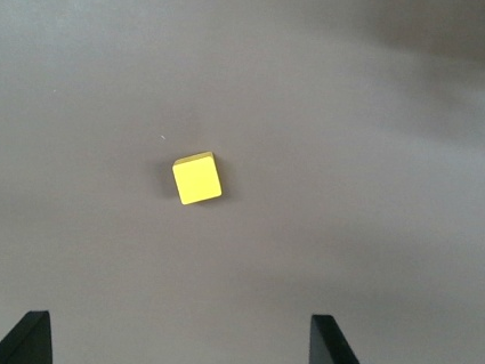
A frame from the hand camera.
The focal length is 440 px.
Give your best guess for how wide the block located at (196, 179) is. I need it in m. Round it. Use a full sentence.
The estimated width of the block located at (196, 179) is 0.05 m.
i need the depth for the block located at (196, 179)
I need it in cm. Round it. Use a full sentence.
The distance between the lens and the block located at (196, 179) is 53 cm.
